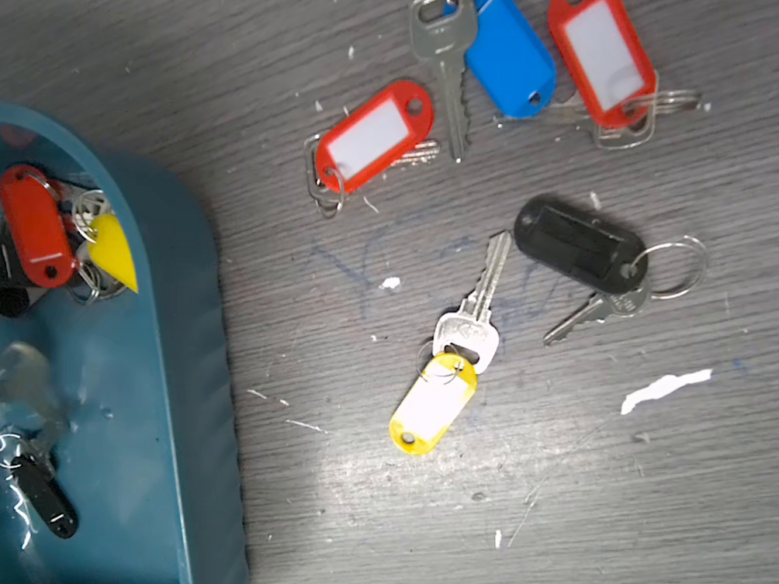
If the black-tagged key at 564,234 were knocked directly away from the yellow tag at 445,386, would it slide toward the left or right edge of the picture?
right
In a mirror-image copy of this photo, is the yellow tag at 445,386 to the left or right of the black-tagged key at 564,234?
right
